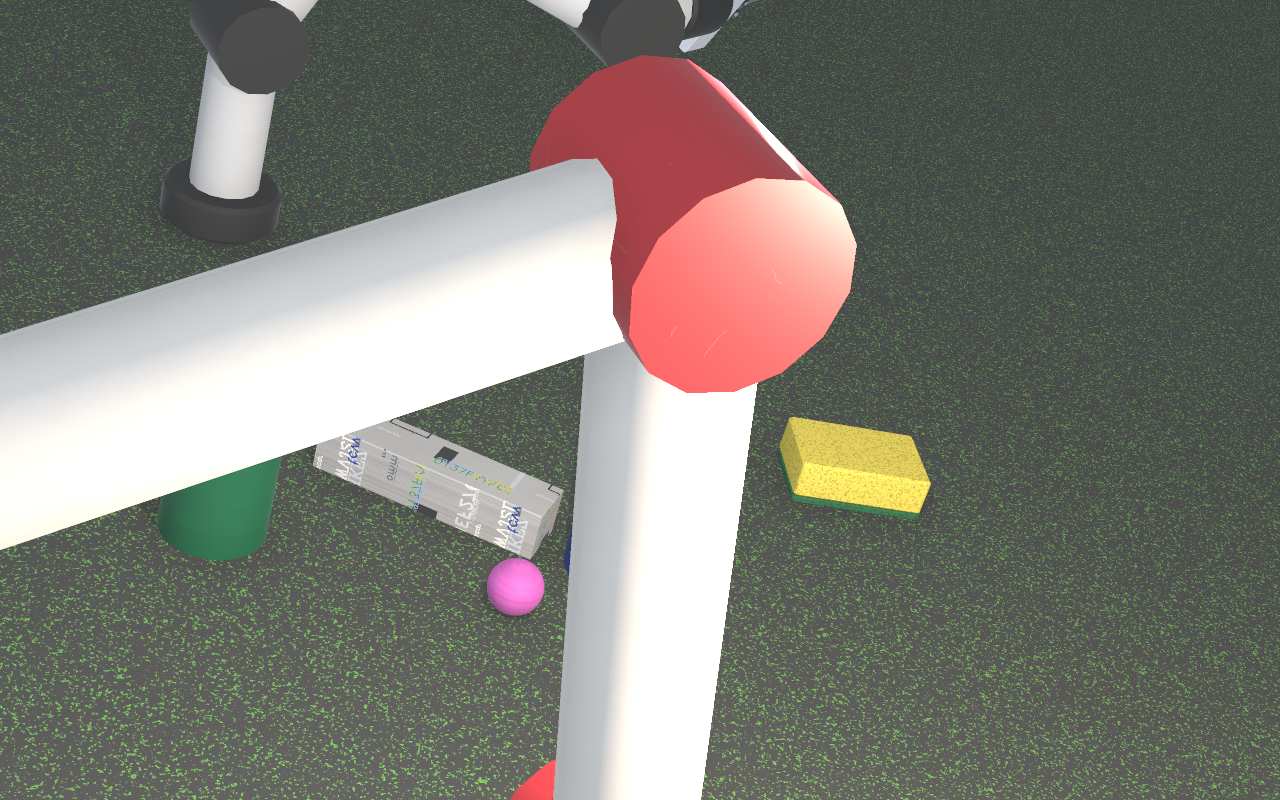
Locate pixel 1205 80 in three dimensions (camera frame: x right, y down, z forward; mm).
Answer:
(823, -465, 2819)

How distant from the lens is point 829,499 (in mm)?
1566

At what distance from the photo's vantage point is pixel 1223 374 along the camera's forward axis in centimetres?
198.0

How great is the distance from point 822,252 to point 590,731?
0.253 meters

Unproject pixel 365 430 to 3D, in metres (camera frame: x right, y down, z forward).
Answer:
(-0.201, 0.022, 1.422)

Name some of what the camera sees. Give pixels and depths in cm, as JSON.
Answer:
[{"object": "ball", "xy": [515, 586], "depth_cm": 132.2}, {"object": "sponge", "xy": [852, 468], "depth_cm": 155.7}]

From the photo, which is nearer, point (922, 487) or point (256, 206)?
point (922, 487)

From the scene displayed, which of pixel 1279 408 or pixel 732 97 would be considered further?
pixel 1279 408

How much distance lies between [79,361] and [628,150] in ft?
0.647

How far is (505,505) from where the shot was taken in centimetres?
139.2

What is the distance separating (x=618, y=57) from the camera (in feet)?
5.226

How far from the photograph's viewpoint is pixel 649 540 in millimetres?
746

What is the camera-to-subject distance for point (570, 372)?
1.647m

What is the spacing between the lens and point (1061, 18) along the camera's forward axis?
2.897 metres

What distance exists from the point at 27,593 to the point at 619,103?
709 millimetres

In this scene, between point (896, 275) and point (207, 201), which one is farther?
point (896, 275)

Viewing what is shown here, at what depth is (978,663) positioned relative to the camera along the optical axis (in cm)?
144.0

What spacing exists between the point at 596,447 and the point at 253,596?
0.616m
